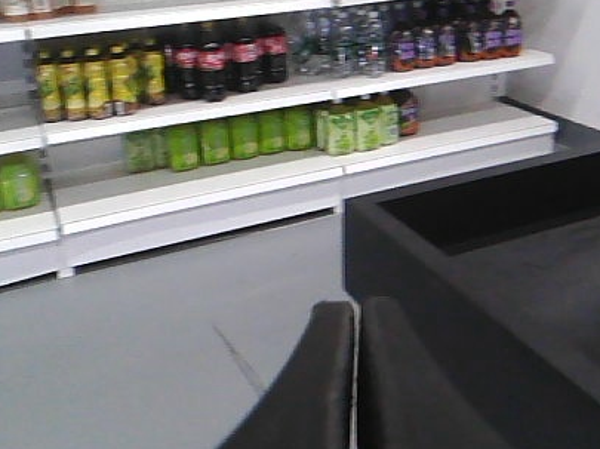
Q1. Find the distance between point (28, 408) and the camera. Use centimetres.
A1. Approx. 170.2 cm

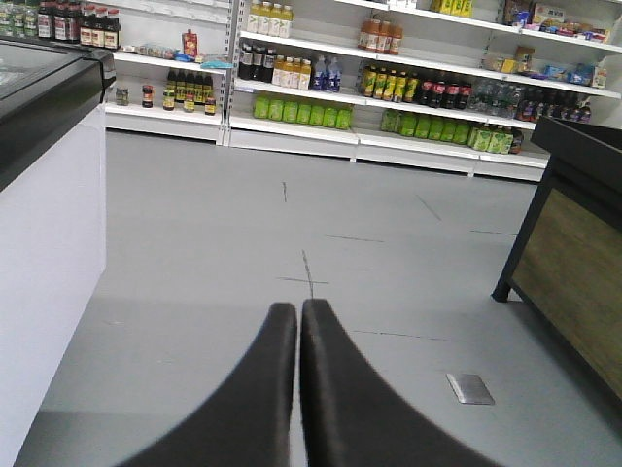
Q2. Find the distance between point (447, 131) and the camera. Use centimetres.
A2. Approx. 355.1 cm

